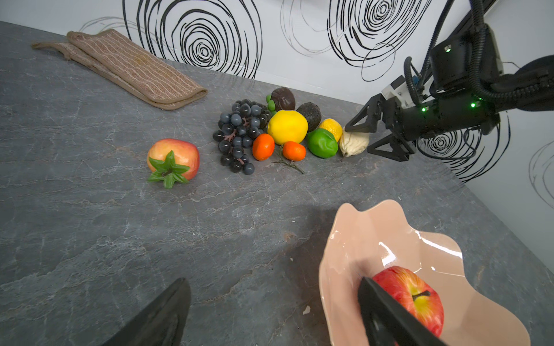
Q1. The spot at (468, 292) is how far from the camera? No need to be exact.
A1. around 25 centimetres

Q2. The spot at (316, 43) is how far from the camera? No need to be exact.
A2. around 57 centimetres

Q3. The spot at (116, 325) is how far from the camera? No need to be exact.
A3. around 16 centimetres

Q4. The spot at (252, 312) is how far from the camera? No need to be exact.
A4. around 20 centimetres

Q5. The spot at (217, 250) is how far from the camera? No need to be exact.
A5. around 23 centimetres

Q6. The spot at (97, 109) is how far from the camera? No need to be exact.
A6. around 30 centimetres

